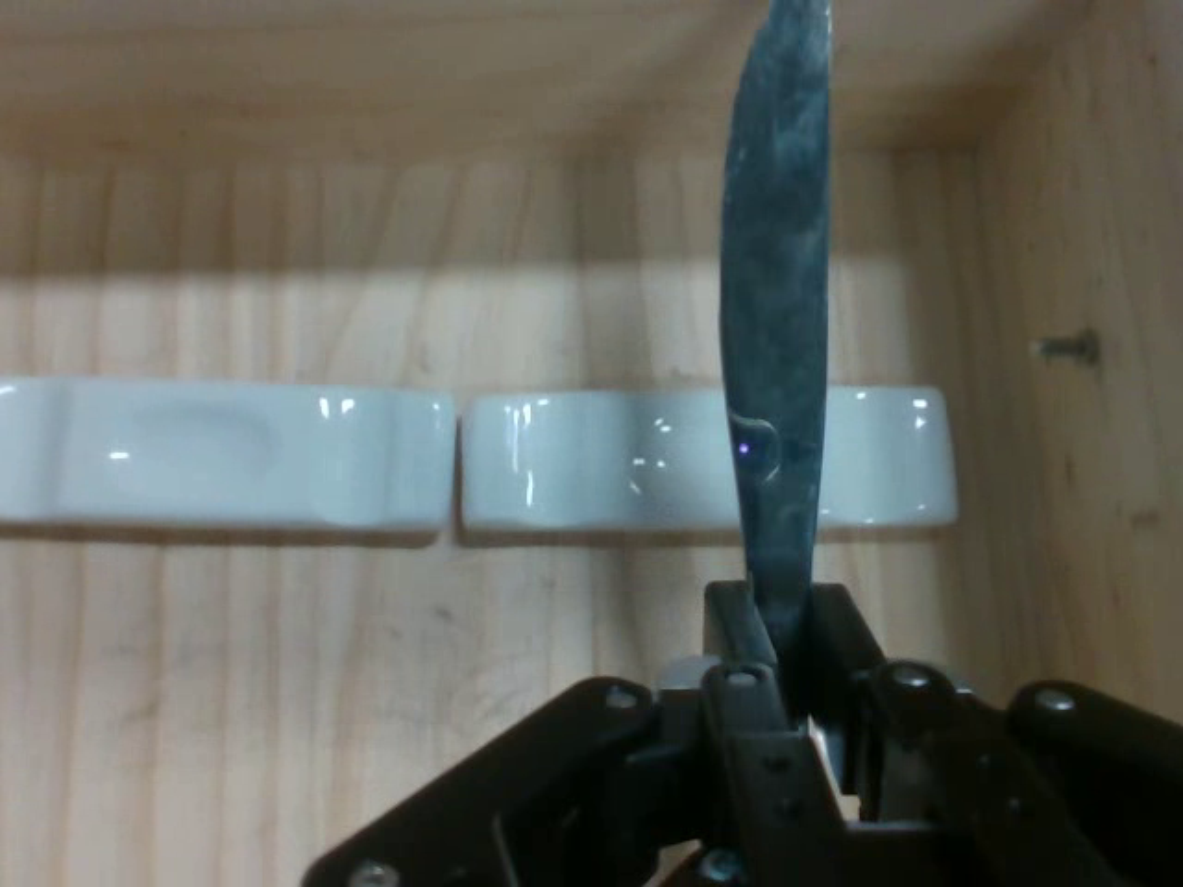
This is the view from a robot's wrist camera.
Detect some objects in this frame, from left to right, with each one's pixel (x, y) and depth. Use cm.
1. white ceramic chopstick rest: [74, 451]; 25.6 cm
2. white ceramic chopstick rest: [579, 461]; 25.8 cm
3. metal screw: [616, 697]; 13.4 cm
4. metal screw: [788, 808]; 10.5 cm
5. metal screw: [908, 675]; 14.0 cm
6. metal screw: [1052, 699]; 13.3 cm
7. metal screw: [1084, 348]; 23.7 cm

